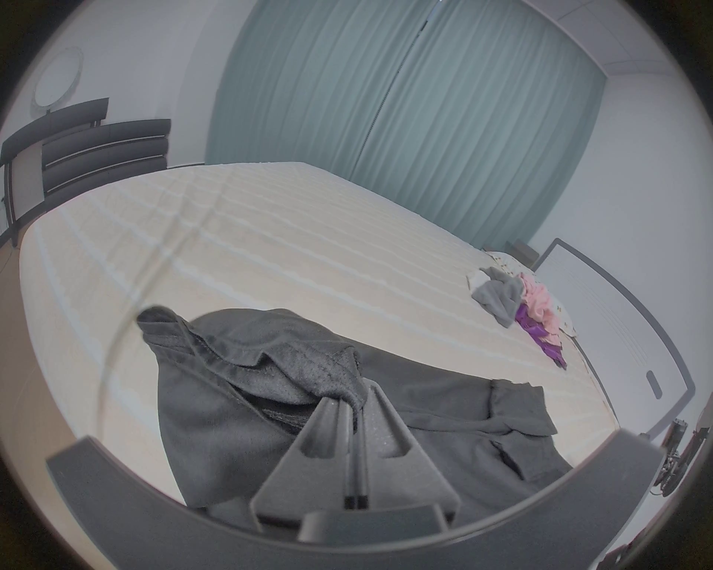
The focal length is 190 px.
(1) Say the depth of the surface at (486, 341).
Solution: 13.6 inches.
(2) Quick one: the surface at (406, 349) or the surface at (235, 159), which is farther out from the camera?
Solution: Looks like the surface at (235, 159).
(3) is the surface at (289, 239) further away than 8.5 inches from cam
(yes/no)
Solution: yes
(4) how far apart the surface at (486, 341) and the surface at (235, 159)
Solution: Just about 90.6 inches.
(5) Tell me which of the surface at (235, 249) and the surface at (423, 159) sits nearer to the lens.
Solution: The surface at (235, 249) is nearer.
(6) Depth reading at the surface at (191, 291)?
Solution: It's 7.0 inches away.
